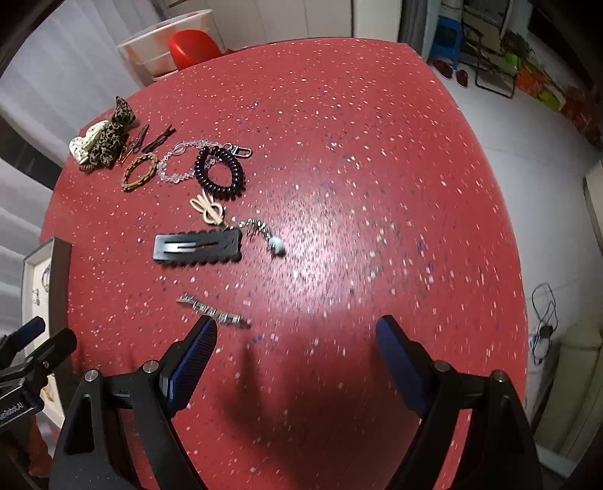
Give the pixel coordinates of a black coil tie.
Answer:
(221, 172)

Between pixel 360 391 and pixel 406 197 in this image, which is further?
pixel 406 197

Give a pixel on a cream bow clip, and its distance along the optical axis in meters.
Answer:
(207, 209), 0.184 meters

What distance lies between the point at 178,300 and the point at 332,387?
0.139 m

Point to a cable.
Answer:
(544, 320)

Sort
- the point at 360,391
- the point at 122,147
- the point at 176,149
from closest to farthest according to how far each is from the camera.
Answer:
the point at 360,391, the point at 176,149, the point at 122,147

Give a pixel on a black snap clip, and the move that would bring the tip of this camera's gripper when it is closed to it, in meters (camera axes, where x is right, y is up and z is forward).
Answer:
(198, 247), offset (-0.080, 0.045, 0.048)

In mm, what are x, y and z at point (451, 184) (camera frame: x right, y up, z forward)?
(143, 67, 170)

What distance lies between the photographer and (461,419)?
11.9 centimetres

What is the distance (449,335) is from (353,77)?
0.981 feet

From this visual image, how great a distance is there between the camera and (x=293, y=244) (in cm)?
17.4

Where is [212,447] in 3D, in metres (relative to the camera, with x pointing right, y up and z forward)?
(-0.071, -0.164, 0.140)

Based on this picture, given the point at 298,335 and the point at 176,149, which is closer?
the point at 298,335

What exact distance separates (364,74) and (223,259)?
281mm

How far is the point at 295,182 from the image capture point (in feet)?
0.614

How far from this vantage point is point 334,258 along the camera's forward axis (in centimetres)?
16.8

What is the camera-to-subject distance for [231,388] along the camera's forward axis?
0.153 meters

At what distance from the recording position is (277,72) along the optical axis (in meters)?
0.238

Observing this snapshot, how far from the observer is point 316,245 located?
17.1 centimetres

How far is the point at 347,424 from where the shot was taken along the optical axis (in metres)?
0.136

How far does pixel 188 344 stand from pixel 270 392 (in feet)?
0.300
